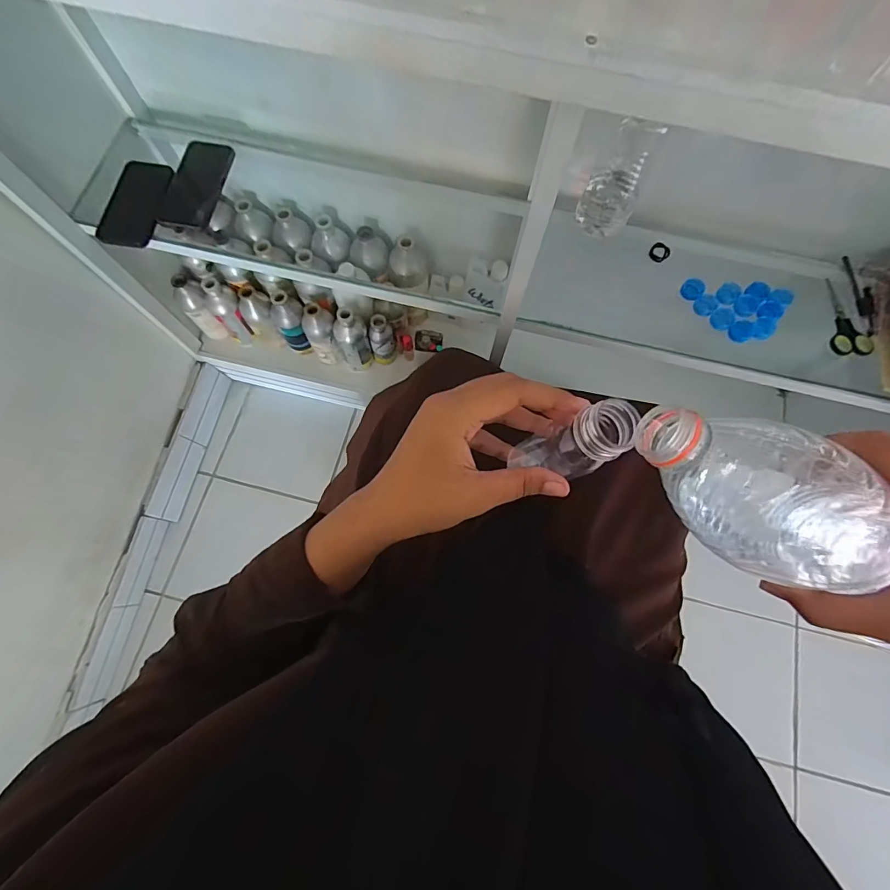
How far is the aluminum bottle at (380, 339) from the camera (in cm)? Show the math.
Endpoints: (376, 313), (387, 364)
Actual span ≈ 12.0 cm
Span in the image = √((387 - 376)² + (364 - 313)²) = 52 px
Focal length ≈ 420 px
Distance from the camera = focal length · actual span / span in the image = 420 · 12.0 / 52 = 96.9 cm
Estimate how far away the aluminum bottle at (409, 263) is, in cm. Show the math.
Endpoints: (408, 236), (408, 289)
Actual span ≈ 11.2 cm
Span in the image = 289 - 236 = 53 px
Distance from the camera = focal length · actual span / span in the image = 420 · 11.2 / 53 = 88.8 cm
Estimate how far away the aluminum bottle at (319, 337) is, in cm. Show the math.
Endpoints: (315, 303), (323, 362)
Actual span ≈ 13.5 cm
Span in the image = √((323 - 315)² + (362 - 303)²) = 60 px
Distance from the camera = focal length · actual span / span in the image = 420 · 13.5 / 60 = 94.5 cm
